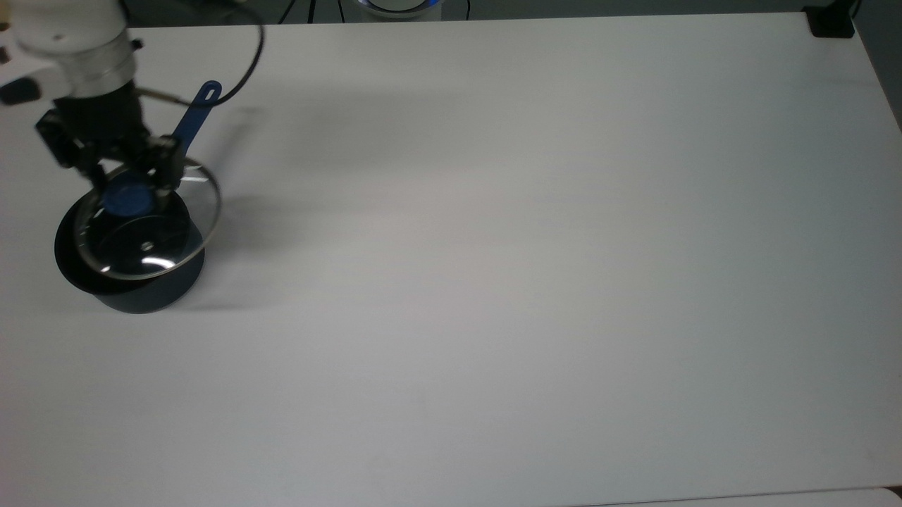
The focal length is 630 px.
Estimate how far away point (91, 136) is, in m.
0.590
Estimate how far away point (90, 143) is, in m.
0.623
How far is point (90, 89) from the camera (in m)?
0.546
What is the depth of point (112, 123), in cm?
58.8
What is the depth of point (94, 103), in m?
0.564
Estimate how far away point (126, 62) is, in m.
0.558
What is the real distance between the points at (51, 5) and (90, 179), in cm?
24.1
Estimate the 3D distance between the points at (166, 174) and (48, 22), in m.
0.188
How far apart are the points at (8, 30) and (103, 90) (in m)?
0.086
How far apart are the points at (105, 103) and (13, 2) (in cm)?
10.8
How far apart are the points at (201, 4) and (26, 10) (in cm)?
12.8
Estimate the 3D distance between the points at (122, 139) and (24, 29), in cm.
13.9
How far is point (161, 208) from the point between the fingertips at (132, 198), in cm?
3.8
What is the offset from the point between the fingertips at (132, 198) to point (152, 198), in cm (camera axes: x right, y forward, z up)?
3.5, -2.5, -0.1
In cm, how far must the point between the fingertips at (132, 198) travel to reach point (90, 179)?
4.7
